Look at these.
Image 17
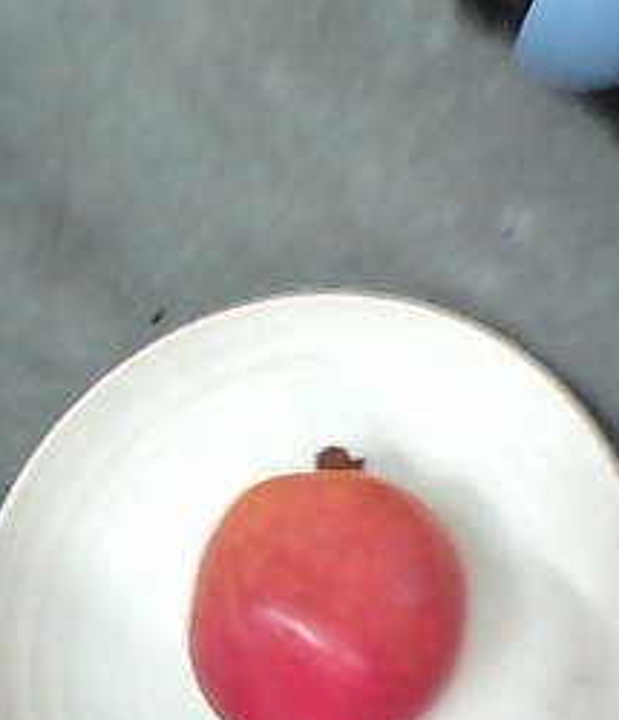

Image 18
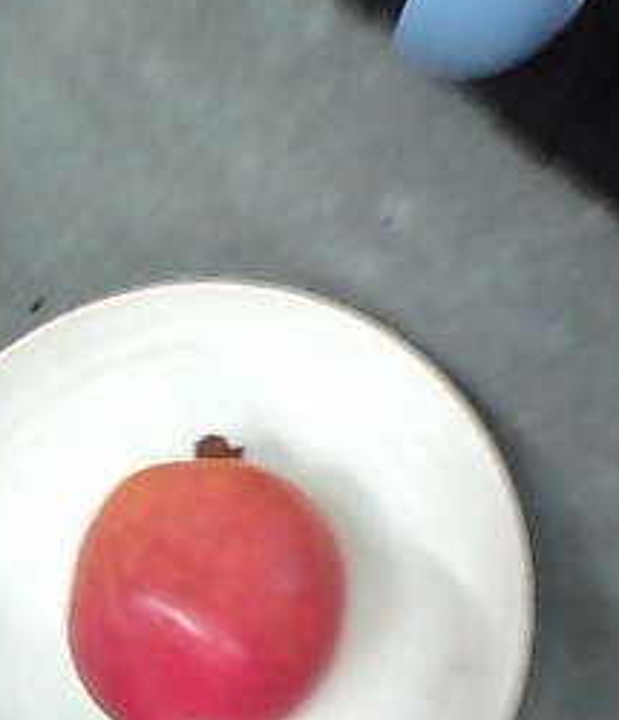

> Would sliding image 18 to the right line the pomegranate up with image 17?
Yes
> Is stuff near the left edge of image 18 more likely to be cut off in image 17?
No
